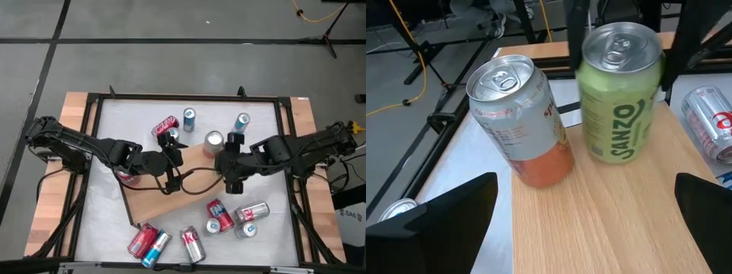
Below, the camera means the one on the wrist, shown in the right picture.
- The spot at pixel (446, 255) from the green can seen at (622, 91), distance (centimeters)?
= 14.7
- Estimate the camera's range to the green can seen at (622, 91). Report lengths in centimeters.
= 17.4
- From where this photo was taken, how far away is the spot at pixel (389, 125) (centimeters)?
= 226.1
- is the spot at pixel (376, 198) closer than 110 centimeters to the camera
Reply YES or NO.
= NO.
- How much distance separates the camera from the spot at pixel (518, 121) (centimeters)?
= 18.1
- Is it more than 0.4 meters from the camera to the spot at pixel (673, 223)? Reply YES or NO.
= NO.
